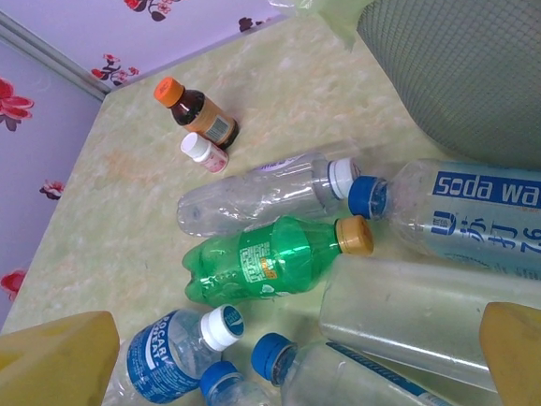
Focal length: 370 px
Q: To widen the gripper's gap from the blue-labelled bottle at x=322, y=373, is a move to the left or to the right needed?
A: left
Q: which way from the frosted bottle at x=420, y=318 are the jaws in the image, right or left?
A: left
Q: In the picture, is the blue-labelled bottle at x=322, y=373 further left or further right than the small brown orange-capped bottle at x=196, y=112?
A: right
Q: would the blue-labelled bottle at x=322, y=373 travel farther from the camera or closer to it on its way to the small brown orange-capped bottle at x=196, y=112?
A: farther
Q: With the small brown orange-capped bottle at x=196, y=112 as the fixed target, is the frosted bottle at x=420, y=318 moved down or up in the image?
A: up
